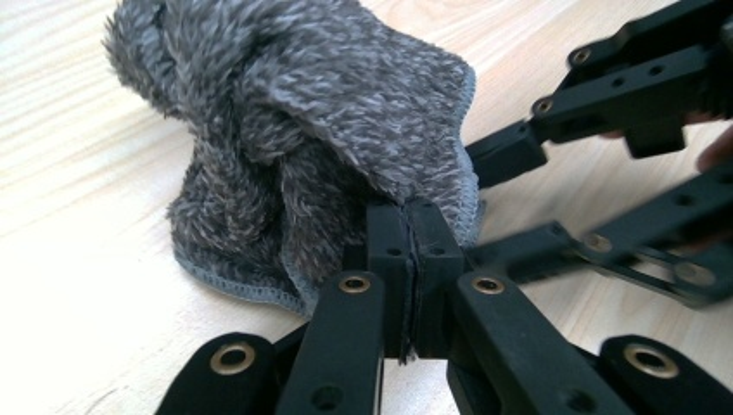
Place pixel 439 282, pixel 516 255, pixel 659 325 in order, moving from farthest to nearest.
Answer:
pixel 659 325
pixel 516 255
pixel 439 282

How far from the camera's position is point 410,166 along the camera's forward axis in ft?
0.335

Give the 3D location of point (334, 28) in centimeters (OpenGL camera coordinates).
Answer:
(-0.8, 4.6, -9.6)

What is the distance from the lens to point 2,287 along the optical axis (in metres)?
0.126

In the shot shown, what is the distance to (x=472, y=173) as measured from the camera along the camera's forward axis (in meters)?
0.121

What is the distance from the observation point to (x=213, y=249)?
12.4cm

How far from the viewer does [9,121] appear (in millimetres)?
160

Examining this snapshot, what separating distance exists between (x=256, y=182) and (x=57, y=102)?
0.133 meters

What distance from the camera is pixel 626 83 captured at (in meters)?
0.123

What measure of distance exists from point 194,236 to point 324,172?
0.171 ft

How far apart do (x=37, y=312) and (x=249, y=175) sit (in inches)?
3.62

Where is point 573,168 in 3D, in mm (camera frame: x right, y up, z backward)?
(109, 21, -197)

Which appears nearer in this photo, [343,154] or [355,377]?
[355,377]

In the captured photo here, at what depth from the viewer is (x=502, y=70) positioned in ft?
0.763

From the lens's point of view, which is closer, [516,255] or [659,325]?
[516,255]

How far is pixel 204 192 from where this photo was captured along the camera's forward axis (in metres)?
0.121

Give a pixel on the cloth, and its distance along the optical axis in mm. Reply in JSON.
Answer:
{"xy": [303, 130], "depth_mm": 95}

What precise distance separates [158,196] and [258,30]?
9.5cm
